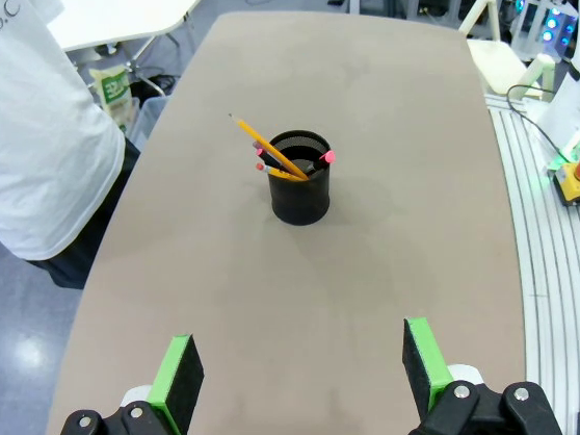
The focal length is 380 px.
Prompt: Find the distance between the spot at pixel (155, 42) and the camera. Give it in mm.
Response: about 2645 millimetres

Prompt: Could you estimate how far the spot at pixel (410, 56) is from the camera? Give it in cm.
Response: about 71.2 centimetres

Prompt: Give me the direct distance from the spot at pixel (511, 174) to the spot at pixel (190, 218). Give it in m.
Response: about 0.649 metres

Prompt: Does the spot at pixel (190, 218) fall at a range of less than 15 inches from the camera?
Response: no

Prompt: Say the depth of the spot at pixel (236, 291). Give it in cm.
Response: about 47.1 centimetres

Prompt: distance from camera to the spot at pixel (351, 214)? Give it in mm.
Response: about 520 millimetres

